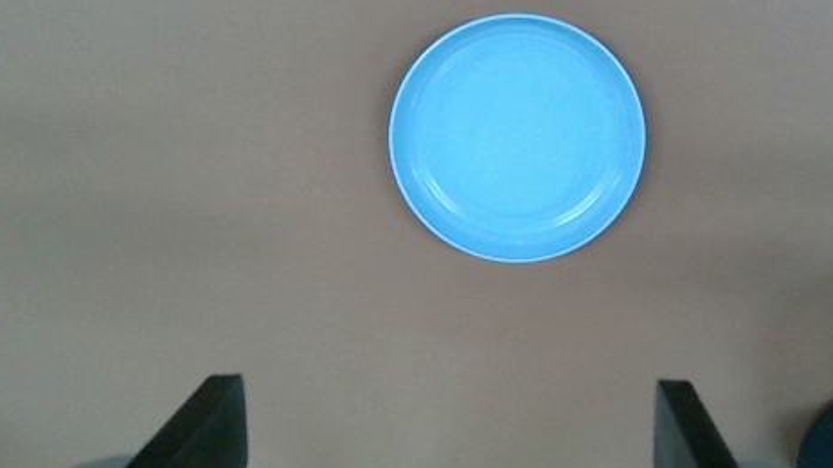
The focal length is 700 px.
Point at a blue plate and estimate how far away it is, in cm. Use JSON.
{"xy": [519, 137], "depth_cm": 56.3}
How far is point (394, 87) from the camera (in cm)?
56.1
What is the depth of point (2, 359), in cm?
63.0
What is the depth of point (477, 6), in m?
0.54
